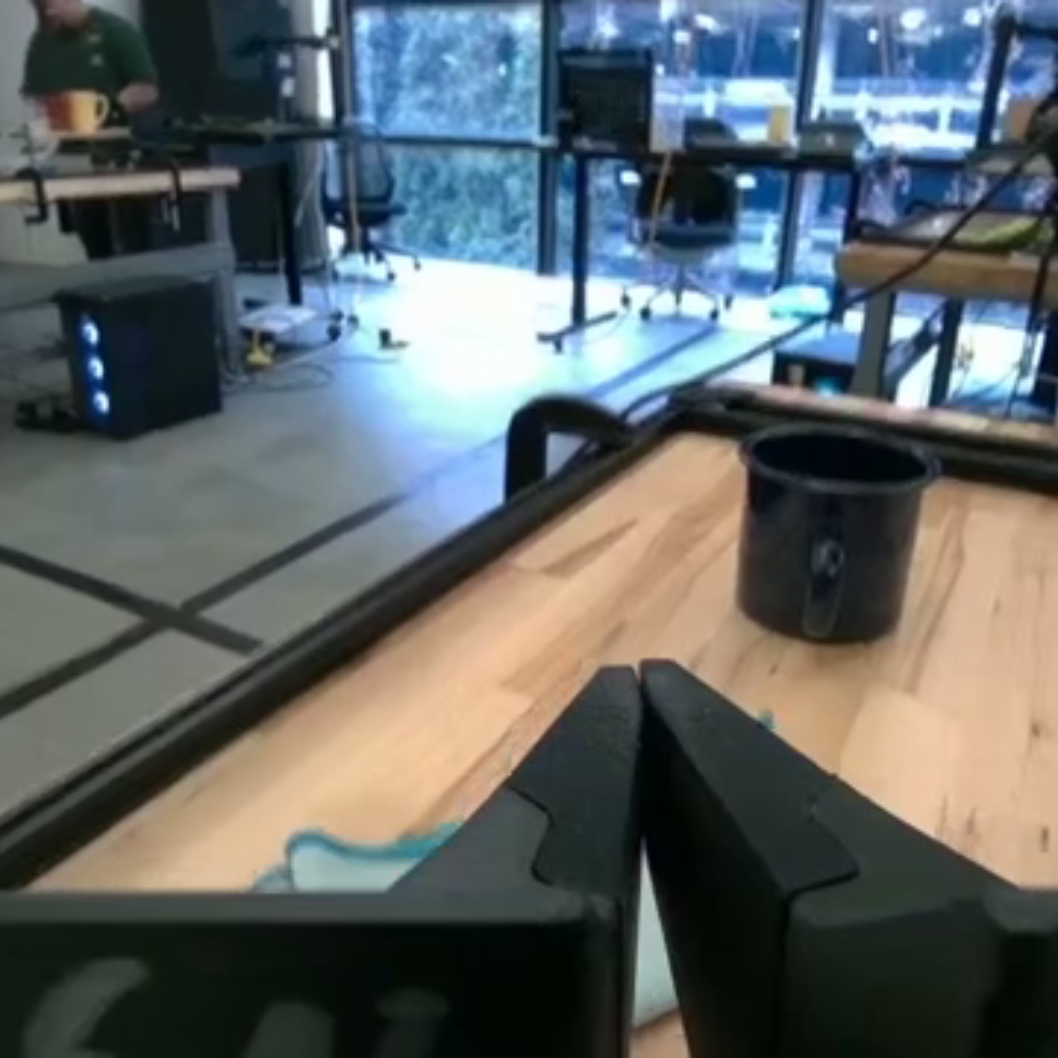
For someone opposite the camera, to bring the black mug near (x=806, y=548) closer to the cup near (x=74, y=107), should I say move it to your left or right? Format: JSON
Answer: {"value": "right"}
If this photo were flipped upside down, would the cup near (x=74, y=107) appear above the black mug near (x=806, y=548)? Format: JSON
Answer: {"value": "no"}
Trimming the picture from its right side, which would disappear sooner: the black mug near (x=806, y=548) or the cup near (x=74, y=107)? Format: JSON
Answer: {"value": "the black mug"}
